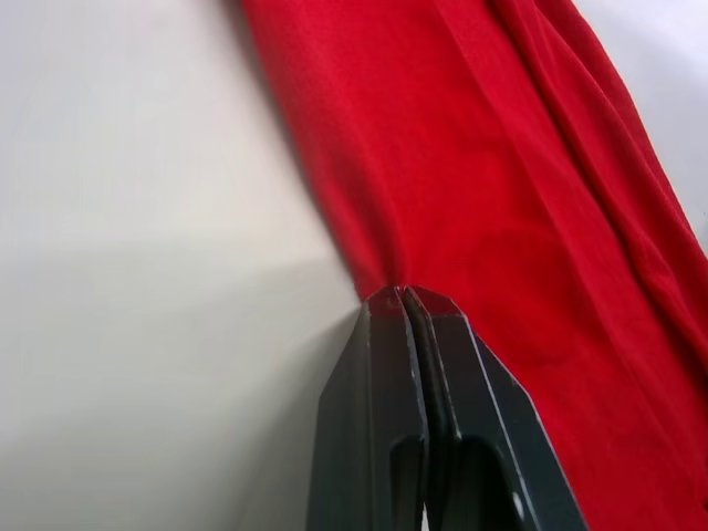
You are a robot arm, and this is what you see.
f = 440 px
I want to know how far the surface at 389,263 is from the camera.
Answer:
I'd estimate 9.7 centimetres.
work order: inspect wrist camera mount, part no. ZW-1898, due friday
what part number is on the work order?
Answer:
ZW-1898
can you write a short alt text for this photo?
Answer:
a black gripper pinches the edge of a piece of red fabric on a white surface.
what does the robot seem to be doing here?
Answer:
gripping or moving fabric, maybe to fold it
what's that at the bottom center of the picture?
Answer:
black gripper jaws
